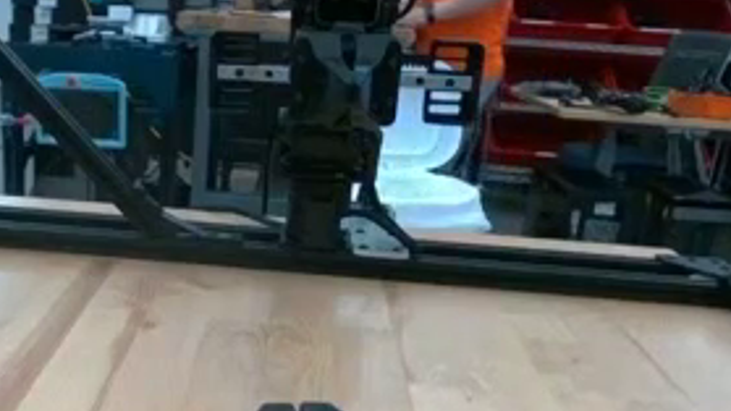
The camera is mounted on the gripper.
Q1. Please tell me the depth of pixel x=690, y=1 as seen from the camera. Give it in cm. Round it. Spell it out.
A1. Four hundred nineteen centimetres

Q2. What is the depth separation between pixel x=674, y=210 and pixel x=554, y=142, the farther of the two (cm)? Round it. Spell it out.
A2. Eighty-seven centimetres

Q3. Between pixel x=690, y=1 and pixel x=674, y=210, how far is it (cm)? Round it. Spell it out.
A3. One hundred sixty-three centimetres

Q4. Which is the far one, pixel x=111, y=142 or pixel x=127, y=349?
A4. Pixel x=111, y=142

